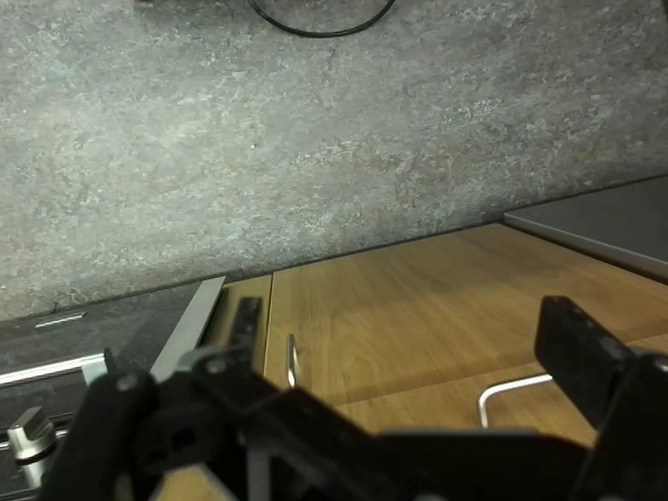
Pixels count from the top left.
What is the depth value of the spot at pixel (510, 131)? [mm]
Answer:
about 1129 millimetres
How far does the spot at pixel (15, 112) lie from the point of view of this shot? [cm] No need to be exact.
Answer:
about 103 centimetres
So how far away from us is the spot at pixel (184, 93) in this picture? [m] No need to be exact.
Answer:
about 1.06 metres
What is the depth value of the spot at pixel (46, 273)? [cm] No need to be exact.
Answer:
about 110 centimetres
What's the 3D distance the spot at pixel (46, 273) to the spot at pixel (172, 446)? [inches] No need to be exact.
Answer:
about 46 inches
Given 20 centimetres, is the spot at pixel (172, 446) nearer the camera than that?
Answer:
yes
